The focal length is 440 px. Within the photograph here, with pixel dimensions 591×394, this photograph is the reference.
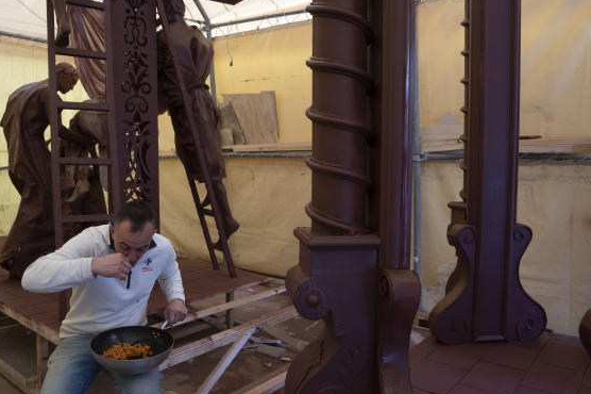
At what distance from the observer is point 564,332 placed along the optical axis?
12.6ft

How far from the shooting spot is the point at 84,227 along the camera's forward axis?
4038mm

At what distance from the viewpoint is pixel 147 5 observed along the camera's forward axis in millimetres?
3466

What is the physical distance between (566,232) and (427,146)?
1357mm

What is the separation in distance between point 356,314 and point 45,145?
12.3ft

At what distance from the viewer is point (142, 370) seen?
2080 millimetres

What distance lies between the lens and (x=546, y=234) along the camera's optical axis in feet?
12.7

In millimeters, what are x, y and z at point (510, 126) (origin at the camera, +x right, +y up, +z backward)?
(1051, 347, -2249)

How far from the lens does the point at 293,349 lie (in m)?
4.01

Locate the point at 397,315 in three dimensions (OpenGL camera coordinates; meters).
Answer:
(0.29, -0.34, -1.29)

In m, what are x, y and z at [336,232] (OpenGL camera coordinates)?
(0.12, -0.11, -1.35)

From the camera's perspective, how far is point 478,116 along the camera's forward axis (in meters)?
2.25

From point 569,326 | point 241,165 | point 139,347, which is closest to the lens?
point 139,347

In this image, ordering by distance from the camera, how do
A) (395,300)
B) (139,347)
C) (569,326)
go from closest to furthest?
(395,300) → (139,347) → (569,326)

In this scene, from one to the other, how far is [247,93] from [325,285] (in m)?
5.11

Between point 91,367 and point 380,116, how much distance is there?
2020mm

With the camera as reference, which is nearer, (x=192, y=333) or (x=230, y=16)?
(x=192, y=333)

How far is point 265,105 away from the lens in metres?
5.86

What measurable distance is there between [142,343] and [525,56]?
380cm

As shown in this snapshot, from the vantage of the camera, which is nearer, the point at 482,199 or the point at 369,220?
the point at 369,220

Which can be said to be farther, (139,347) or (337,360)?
(139,347)

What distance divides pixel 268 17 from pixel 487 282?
15.4 ft

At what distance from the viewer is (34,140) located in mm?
3880
